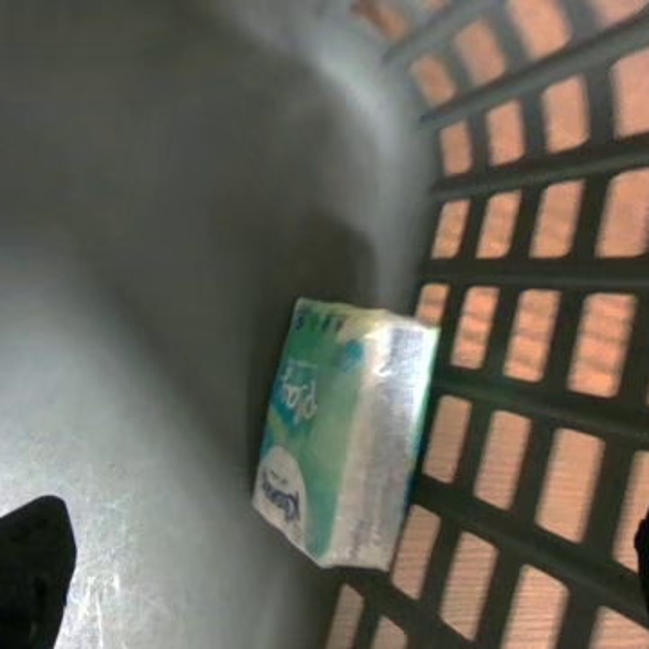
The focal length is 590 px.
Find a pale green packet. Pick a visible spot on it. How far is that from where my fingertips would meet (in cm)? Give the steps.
Where the fingertips would meet: at (345, 532), depth ≈ 9.5 cm
Pale green packet: at (348, 397), depth ≈ 16.9 cm
Ahead = object depth - fingertip depth = 16.9 - 9.5 = 7.4 cm
Right of the fingertips ≈ 0.0 cm
Down from the fingertips ≈ -1.3 cm
Total distance = √(ahead² + right² + down²) = √(7.4² + 0.0² + (-1.3)²) = 7.5 cm
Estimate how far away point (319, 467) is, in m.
0.170
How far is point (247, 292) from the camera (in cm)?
20.2
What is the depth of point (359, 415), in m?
0.166
